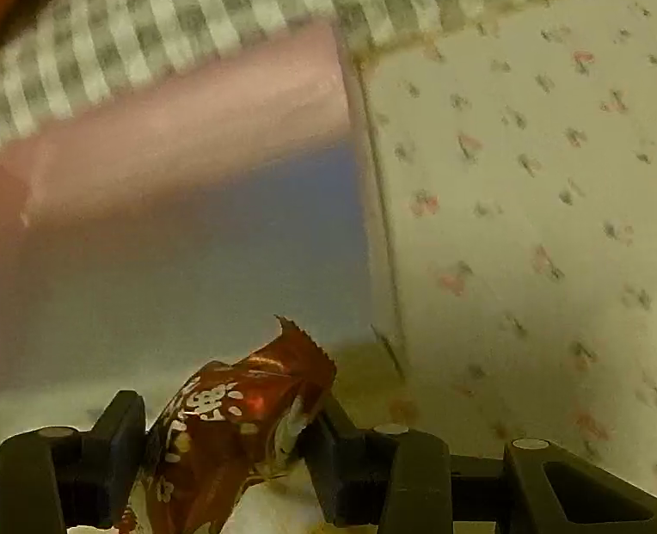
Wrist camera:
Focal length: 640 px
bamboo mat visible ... no
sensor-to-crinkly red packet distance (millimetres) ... 119
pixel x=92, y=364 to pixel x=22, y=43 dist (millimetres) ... 257
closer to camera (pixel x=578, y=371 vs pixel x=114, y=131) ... pixel x=578, y=371
